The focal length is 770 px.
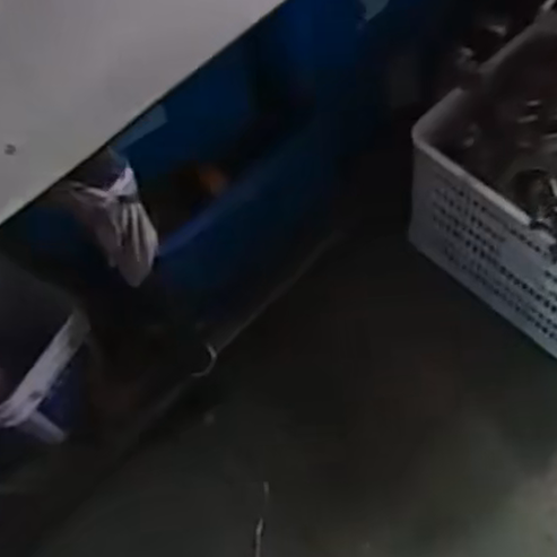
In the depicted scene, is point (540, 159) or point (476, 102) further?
point (476, 102)

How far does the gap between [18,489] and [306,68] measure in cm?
84.7

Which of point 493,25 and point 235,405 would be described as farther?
point 493,25

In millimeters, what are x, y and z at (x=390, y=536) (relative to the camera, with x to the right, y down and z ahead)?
(196, 453, 1315)

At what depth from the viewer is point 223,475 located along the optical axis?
137.0 centimetres

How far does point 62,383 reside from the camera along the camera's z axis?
137.2 cm

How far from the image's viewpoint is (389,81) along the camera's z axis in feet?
4.627

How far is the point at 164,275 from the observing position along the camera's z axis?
132.8 cm

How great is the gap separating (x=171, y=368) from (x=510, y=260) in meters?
0.625

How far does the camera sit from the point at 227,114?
1.221 m

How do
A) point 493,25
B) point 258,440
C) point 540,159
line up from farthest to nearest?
point 493,25 → point 258,440 → point 540,159

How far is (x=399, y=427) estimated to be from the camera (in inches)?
54.39

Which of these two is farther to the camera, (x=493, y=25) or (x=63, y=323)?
(x=493, y=25)

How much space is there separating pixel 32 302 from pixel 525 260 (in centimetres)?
83.0

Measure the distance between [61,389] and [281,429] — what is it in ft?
1.283

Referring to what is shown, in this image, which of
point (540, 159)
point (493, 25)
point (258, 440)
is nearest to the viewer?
point (540, 159)

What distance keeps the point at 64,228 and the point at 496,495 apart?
86.2 cm

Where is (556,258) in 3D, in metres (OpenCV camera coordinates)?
(0.442, -0.032, 1.204)

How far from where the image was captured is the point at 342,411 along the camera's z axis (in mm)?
1393

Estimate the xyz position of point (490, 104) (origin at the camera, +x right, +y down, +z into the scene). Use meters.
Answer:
(0.384, -0.311, 1.397)

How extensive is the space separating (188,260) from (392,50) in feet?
1.702

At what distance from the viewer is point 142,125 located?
119.3cm

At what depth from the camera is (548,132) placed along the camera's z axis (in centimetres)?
126.5
